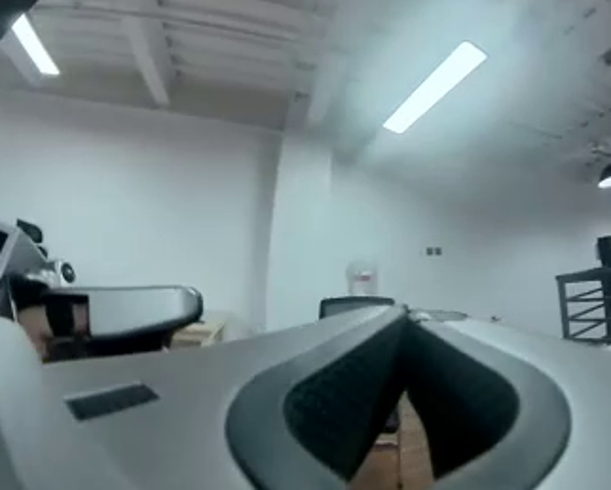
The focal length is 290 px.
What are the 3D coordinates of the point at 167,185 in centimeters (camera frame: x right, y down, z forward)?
(-139.6, -52.9, 291.5)

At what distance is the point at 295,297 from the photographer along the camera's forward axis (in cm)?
279.3

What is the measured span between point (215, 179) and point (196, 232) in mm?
552

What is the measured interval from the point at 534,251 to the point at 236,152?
4.28 metres

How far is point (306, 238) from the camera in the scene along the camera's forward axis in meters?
2.85

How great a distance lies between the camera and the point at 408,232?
10.402 feet

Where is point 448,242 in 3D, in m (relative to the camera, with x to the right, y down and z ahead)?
(1.703, 0.029, 3.228)

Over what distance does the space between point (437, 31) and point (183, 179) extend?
2.76m

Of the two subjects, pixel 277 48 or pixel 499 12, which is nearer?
pixel 499 12

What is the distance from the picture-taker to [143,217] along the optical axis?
9.408 ft

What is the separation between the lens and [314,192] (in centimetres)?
288.3

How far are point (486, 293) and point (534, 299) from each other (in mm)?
1023

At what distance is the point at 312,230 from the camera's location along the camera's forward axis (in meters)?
2.86

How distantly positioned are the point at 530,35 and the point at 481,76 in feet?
2.25

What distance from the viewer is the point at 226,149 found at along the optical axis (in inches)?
118.61

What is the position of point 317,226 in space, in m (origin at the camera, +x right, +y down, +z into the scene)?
(0.115, -0.172, 2.867)

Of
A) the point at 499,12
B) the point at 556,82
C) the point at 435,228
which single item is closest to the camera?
the point at 499,12

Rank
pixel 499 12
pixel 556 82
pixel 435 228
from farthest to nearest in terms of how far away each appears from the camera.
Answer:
pixel 435 228
pixel 556 82
pixel 499 12

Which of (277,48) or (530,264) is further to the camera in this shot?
(530,264)

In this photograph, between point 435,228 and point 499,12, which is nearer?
point 499,12

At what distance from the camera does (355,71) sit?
7.819ft

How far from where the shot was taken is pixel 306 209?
286.0cm

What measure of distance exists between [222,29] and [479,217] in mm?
3643
